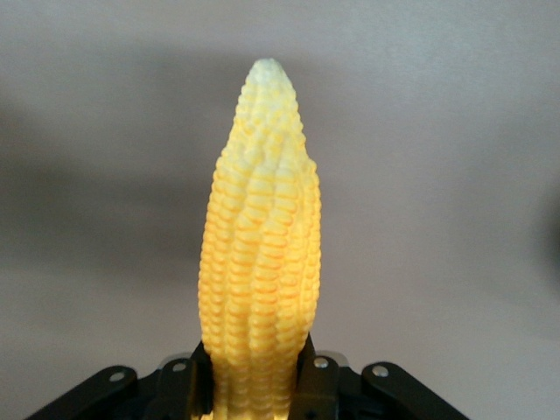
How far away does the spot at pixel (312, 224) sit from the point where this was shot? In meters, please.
0.12 meters
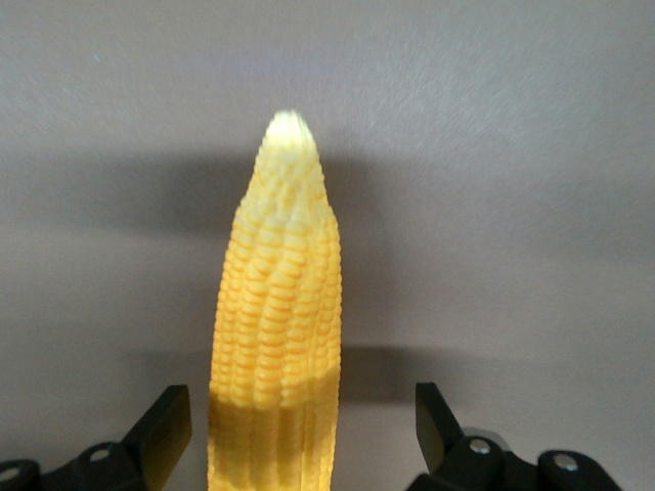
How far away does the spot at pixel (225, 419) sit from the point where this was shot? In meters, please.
0.13 meters
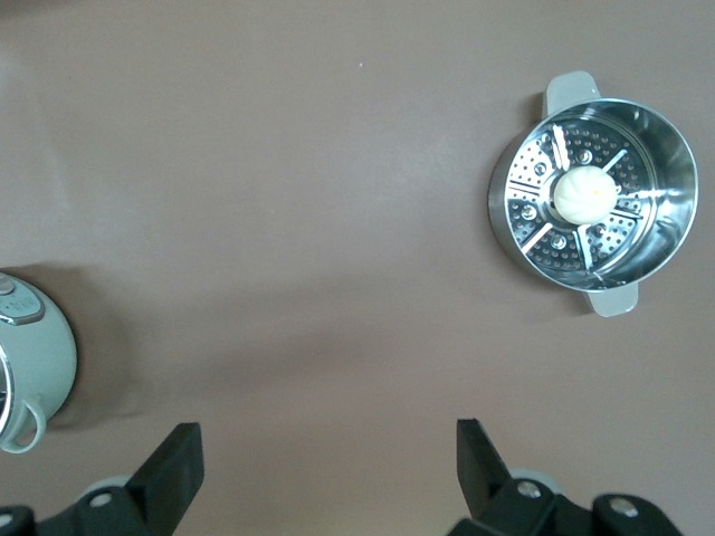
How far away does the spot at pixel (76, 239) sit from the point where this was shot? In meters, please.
0.63 meters
